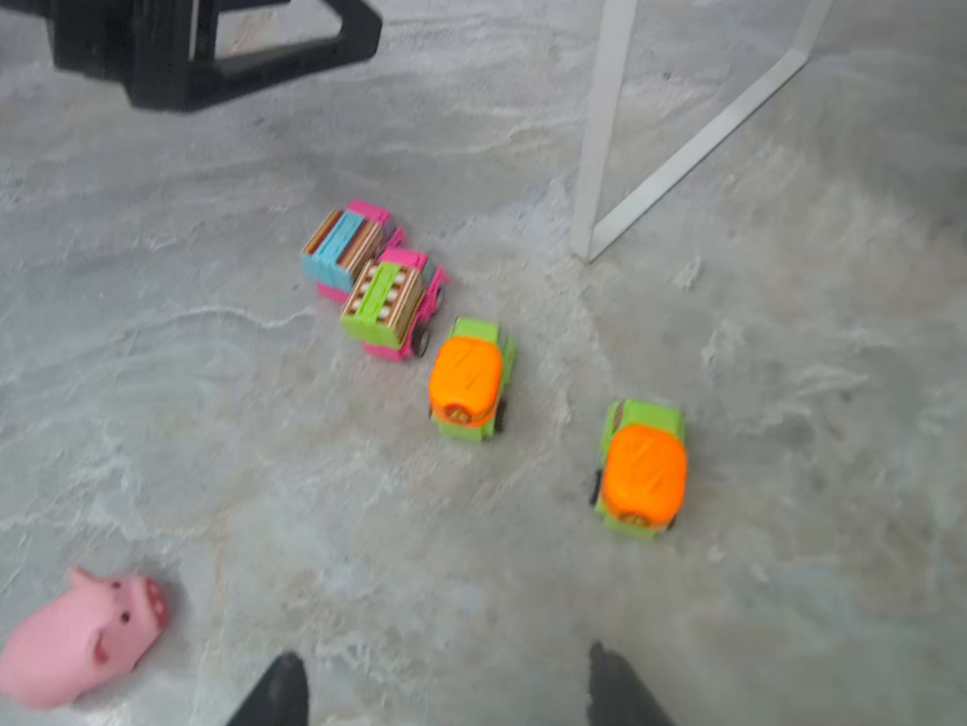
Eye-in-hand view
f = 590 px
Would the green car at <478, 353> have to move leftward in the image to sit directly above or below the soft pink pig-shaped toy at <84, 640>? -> yes
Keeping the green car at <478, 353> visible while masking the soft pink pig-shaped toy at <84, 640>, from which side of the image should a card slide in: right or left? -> left
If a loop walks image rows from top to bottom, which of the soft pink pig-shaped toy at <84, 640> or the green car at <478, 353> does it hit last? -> the soft pink pig-shaped toy
